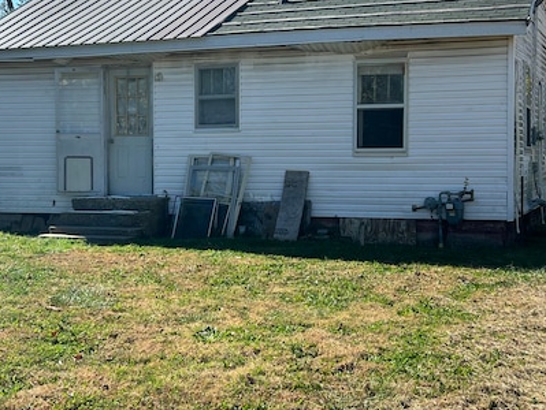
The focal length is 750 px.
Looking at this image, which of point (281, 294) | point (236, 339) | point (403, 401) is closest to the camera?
point (403, 401)

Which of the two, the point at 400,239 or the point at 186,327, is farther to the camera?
the point at 400,239

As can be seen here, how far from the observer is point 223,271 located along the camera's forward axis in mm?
8231

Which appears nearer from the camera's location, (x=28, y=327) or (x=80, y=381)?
(x=80, y=381)

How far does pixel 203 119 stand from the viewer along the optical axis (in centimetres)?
1142

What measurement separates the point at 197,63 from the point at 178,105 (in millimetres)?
711

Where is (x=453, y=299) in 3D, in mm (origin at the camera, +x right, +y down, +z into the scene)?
(1636, 861, 6935)

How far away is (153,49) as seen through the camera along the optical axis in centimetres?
1101

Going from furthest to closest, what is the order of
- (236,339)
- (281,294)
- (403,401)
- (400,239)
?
(400,239)
(281,294)
(236,339)
(403,401)

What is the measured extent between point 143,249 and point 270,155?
2.43 metres

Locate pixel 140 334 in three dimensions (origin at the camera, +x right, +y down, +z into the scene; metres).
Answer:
(-0.99, 0.96, 5.61)

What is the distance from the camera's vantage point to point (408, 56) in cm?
1025

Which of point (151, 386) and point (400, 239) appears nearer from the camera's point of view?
point (151, 386)

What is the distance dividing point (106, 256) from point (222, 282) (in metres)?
2.24

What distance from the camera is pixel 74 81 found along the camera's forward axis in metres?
12.0

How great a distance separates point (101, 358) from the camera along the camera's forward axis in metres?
5.00

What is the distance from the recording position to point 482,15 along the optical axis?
31.2ft

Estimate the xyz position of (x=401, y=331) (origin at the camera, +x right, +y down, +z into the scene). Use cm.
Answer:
(97, 96, 578)

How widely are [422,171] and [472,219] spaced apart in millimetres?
920

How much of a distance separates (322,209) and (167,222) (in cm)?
246

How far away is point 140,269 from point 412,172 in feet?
13.6

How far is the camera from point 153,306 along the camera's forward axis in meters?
6.50

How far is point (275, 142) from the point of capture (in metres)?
11.0
